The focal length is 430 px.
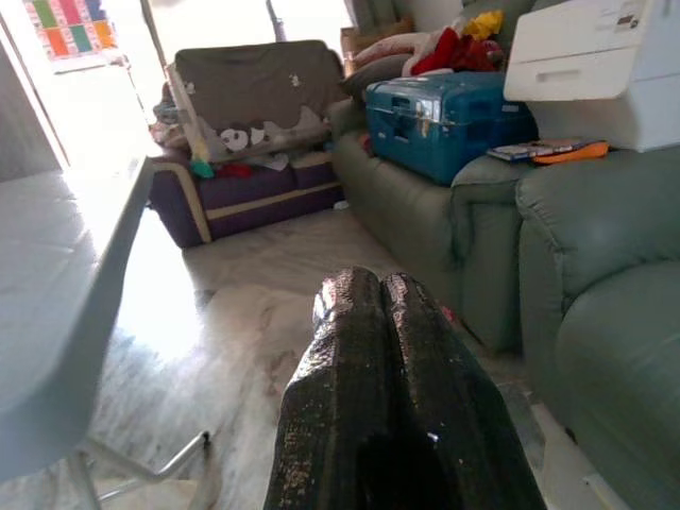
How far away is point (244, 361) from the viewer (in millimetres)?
1317

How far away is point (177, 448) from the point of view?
106.1 cm

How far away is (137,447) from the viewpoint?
1.082 metres

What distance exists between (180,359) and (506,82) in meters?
1.222

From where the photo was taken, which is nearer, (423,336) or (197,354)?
(423,336)

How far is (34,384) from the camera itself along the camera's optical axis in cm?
21.1

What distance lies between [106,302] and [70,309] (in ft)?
0.199

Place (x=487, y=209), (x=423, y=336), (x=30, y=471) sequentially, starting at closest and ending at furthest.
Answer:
(x=423, y=336), (x=30, y=471), (x=487, y=209)

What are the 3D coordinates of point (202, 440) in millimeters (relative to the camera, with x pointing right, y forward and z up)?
(-342, 1051, -453)

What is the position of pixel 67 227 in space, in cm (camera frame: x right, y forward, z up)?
(-30.3, 47.5, 2.9)

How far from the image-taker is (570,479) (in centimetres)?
84.2

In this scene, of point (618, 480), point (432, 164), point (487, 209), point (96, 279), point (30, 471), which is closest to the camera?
point (30, 471)

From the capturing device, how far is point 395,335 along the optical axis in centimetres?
7.2

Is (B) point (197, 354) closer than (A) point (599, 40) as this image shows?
No

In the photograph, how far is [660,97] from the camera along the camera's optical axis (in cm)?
78.5

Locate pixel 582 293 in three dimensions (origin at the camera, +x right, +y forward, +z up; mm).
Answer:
(391, 703, -64)

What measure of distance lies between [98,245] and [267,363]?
0.957 meters

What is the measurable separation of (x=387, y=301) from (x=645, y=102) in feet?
3.052

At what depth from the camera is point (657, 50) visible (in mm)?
746

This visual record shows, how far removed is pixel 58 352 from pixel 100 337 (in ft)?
0.220

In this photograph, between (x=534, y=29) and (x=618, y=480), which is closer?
(x=618, y=480)

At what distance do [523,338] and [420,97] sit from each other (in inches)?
26.48

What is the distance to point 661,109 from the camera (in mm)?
796
